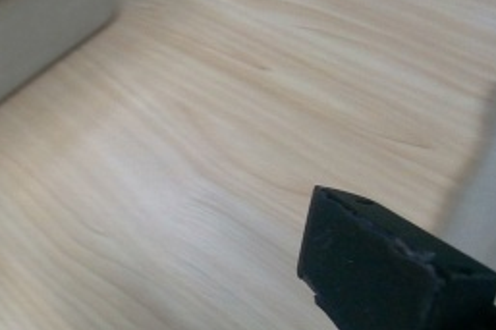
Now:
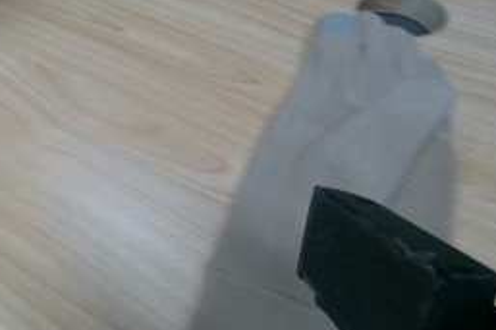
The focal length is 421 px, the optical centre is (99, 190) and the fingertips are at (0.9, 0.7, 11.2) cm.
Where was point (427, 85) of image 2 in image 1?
out of view
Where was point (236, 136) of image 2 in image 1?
[408, 207]
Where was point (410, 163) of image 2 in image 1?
out of view
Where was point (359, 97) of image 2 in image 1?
out of view
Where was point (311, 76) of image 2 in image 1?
out of view
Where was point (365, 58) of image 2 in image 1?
out of view
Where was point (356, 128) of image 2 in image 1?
out of view
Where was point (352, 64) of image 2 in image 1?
out of view
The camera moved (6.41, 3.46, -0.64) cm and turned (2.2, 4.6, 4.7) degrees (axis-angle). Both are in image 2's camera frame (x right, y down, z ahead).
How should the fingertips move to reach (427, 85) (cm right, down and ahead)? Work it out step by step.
Match in image 1: out of view, so can't triangulate
Depth by eye ~ 19.5 cm
Right of the camera ~ 15.4 cm
Down from the camera ~ -4.9 cm
Offset = (right, down, depth) - fingertips = (15.4, -4.9, 19.5) - (0.9, 0.7, 11.2) = (14.5, -5.6, 8.3) cm
Would the fingertips close on that exact spot? no
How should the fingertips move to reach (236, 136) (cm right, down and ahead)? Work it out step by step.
Match in image 1: (408, 207)
Lens distortion: small
With the camera's turn undone = (408, 207) rotated by (-2.2, -4.6, -4.7) degrees = (360, 199)
Shift in x = 360 - 236 = 124 px
Pixels from centre = 360 - 99 = 261 px
Depth = (focal length * move right - pixels from centre * move ahead) / shift = (421 * 6.41 - 261 * (-0.64)) / 124 = (2698.61 - (-167.04)) / 124 = 2865.65 / 124 = 23.1 cm
Right of the camera = (x - centre x) * depth / focal length = (236 - 99) * 23.1 / 421 = 7.5 cm
Down from the camera = (y - centre y) * depth / focal length = (136 - 190) * 23.1 / 421 = -3.0 cm
Offset = (right, down, depth) - fingertips = (7.5, -3.0, 23.1) - (0.9, 0.7, 11.2) = (6.6, -3.7, 11.9) cm
Would the fingertips close on that exact spot? no
